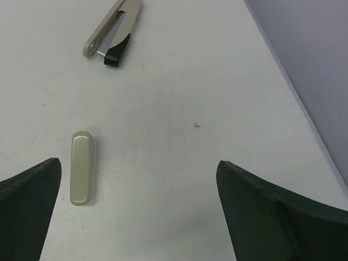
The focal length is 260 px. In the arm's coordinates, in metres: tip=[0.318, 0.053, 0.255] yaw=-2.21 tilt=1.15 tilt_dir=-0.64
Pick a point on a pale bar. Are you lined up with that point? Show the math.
Pale bar: at (82, 167)
Spot straight below the gripper: (140, 190)
Offset right in the image: about -0.080 m
Offset up in the image: about 0.029 m
Image right, in the arm's axes = (cos(yaw), sin(yaw)) = (cos(-2.21), sin(-2.21)) = (-0.597, -0.803)
Image up, in the arm's axes = (-sin(yaw), cos(yaw)) = (0.803, -0.597)
Move = offset right * image right + offset up * image up = -0.080 * (-0.597, -0.803) + 0.029 * (0.803, -0.597) = (0.071, 0.047) m
New position = tip + move = (0.318, 0.053) + (0.071, 0.047) = (0.389, 0.100) m
Distance to move = sqrt(0.071^2 + 0.047^2) = 0.085 m
Lined up (within 0.02 m)? 0.085 >= 0.02, so no
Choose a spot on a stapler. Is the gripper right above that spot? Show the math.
Stapler: at (115, 31)
Spot straight below the gripper: (140, 190)
Offset right in the image: about -0.045 m
Offset up in the image: about 0.265 m
Image right, in the arm's axes = (cos(yaw), sin(yaw)) = (cos(-2.21), sin(-2.21)) = (-0.597, -0.803)
Image up, in the arm's axes = (-sin(yaw), cos(yaw)) = (0.803, -0.597)
Move = offset right * image right + offset up * image up = -0.045 * (-0.597, -0.803) + 0.265 * (0.803, -0.597) = (0.240, -0.122) m
New position = tip + move = (0.318, 0.053) + (0.240, -0.122) = (0.558, -0.069) m
Distance to move = sqrt(0.240^2 + (-0.122)^2) = 0.269 m
Lined up (within 0.02 m)? 0.269 >= 0.02, so no
